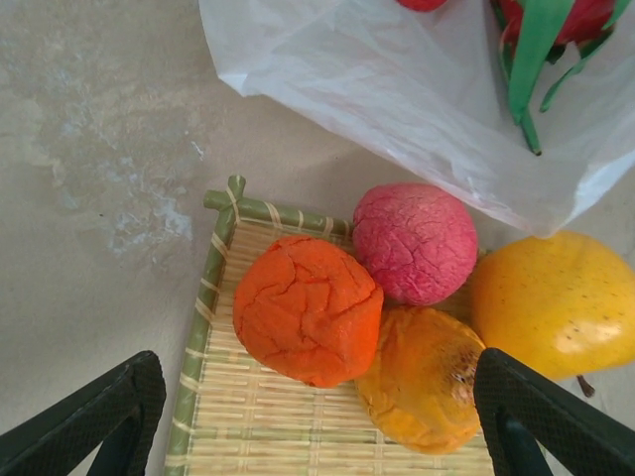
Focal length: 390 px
| the woven mat at (213, 288) distance from lens (centimetres) | 19 |
| measured depth of the surface at (71, 276) (centimetres) | 18 |
| straight-line distance the orange fruit at (309, 321) to the woven mat at (213, 288) (centimetres) | 6 |
